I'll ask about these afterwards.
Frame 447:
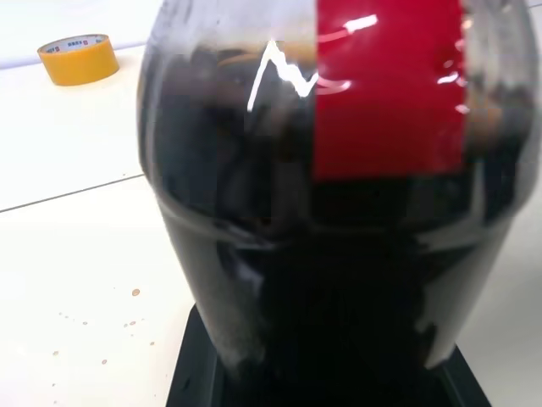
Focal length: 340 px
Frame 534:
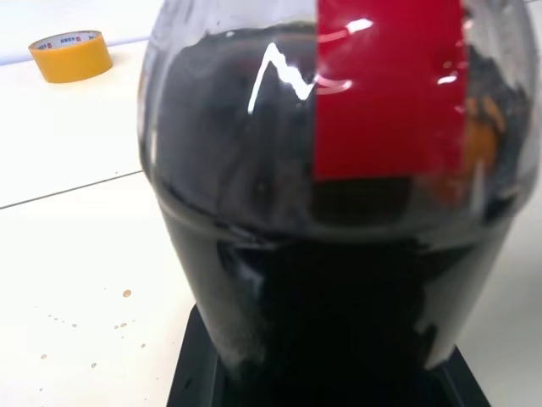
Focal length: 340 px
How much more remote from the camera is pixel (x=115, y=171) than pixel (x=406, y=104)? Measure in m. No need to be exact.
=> 0.13 metres
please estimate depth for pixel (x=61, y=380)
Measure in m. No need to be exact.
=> 0.14 metres
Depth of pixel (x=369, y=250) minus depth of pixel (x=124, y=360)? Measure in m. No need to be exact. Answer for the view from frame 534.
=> -0.05 metres
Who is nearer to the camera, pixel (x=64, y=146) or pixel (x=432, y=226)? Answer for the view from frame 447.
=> Pixel (x=432, y=226)
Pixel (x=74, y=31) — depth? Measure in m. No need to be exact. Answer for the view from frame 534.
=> 0.47 metres
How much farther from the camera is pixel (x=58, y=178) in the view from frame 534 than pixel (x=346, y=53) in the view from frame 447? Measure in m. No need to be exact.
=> 0.14 metres
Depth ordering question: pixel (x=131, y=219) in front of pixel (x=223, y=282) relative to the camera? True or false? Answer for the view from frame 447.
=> False
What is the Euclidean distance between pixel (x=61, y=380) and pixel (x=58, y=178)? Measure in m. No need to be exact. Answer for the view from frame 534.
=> 0.17 metres
